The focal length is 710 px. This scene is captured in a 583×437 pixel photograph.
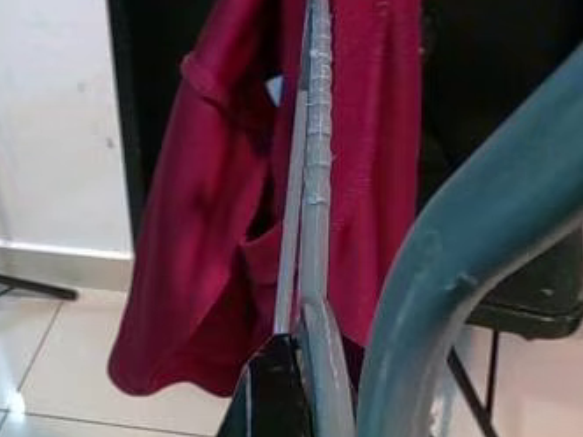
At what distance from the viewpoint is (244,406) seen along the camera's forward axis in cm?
7.9

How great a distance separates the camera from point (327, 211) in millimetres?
120

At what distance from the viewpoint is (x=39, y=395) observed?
1.178 meters

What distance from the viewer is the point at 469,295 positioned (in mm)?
56

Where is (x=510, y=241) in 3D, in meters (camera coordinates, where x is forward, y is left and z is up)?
(0.055, -0.016, -0.002)

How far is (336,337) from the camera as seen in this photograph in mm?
89

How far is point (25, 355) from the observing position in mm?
1243

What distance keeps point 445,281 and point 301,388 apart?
0.032m

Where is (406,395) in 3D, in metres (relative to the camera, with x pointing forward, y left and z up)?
(0.057, -0.009, -0.014)

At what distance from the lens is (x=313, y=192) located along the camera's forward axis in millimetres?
122

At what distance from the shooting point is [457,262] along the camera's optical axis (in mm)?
55

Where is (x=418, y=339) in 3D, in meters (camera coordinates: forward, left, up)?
(0.056, -0.010, -0.009)

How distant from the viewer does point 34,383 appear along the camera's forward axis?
3.932ft
